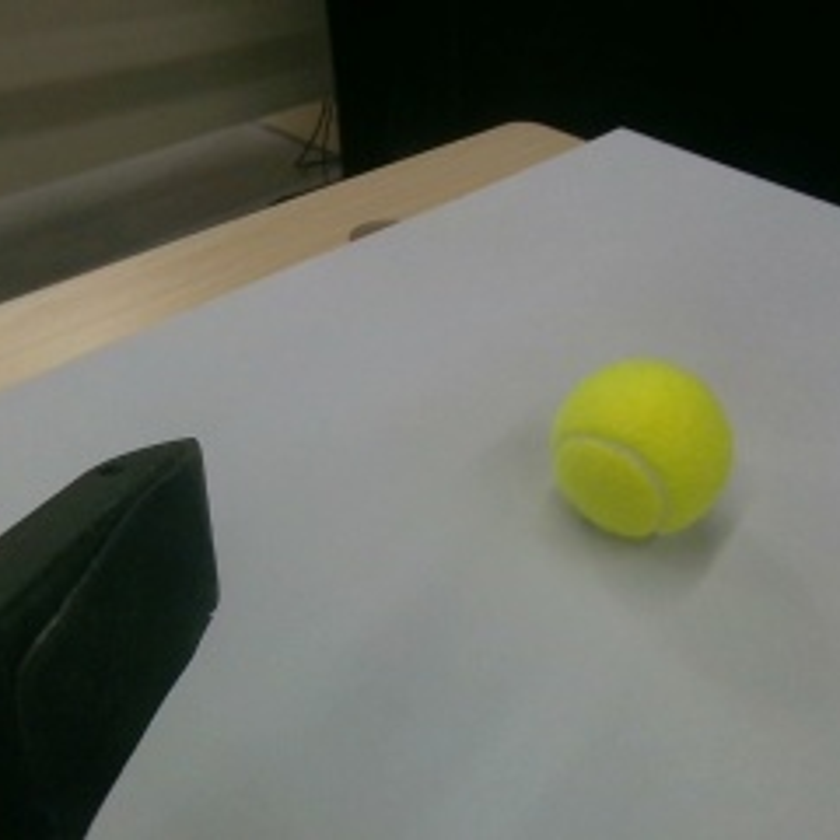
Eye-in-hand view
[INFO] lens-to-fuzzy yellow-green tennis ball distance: 10.2 in.
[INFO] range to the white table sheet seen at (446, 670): 9.8 in.
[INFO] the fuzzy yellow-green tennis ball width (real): 2.6 in.
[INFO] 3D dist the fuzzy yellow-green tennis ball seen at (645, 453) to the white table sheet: 3.9 in.
